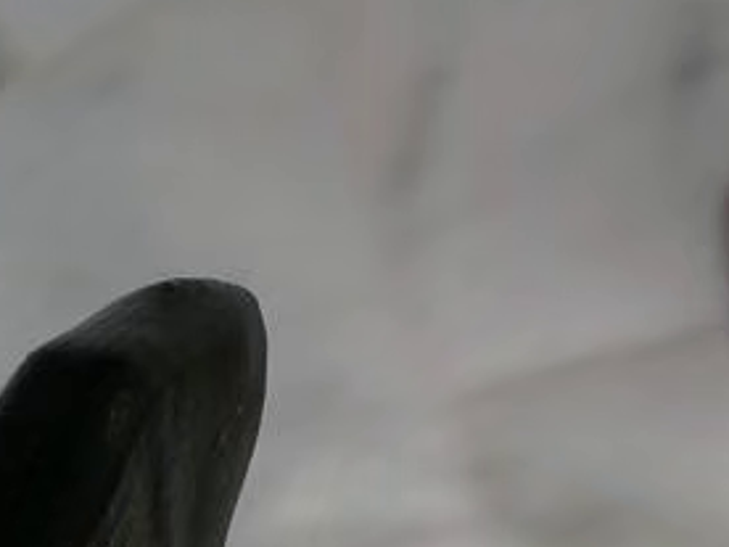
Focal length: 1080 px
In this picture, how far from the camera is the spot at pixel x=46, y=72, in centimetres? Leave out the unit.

78.0

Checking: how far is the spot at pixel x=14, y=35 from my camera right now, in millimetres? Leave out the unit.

785

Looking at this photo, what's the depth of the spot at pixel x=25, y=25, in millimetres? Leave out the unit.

782

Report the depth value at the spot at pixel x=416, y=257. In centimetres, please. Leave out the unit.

69.7

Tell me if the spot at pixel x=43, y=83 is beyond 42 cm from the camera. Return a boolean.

true

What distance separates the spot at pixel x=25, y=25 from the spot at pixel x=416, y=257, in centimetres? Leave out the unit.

32.4

